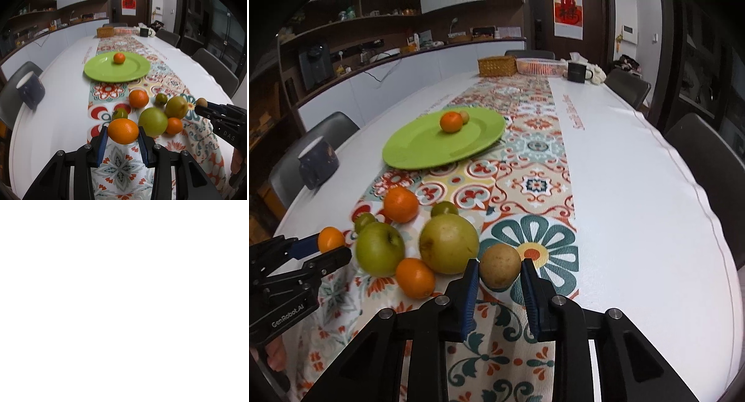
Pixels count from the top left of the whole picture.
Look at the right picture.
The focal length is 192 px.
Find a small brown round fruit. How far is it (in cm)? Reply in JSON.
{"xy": [500, 270], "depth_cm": 10.6}
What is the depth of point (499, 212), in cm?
19.5
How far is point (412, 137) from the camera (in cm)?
31.8
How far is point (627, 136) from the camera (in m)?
0.312
